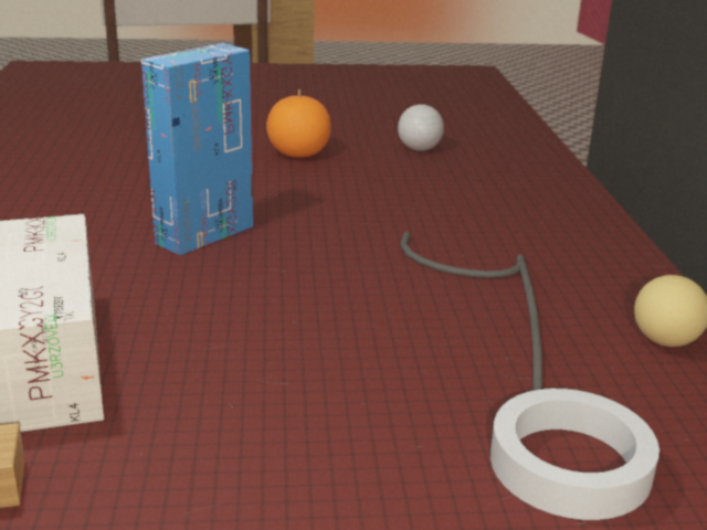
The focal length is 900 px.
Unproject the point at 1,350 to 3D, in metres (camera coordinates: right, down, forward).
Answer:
(-0.222, 0.054, 0.568)

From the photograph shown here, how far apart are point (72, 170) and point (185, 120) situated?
29.4 cm

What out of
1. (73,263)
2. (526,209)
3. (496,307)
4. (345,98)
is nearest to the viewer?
(73,263)

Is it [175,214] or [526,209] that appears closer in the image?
[175,214]

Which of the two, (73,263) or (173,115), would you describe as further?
(173,115)

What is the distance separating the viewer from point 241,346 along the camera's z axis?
0.703 m

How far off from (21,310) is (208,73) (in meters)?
0.307

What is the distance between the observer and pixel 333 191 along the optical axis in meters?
1.000

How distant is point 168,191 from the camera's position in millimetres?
822

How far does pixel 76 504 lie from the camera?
537mm

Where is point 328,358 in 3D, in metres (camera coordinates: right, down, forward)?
(-0.019, 0.072, 0.691)

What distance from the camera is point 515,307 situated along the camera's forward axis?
0.773 metres

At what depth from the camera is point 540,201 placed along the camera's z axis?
39.07 inches

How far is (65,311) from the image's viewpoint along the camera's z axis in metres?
0.582

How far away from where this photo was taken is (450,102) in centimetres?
133.3

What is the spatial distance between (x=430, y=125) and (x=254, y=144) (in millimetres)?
222

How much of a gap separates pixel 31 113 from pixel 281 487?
0.846 metres
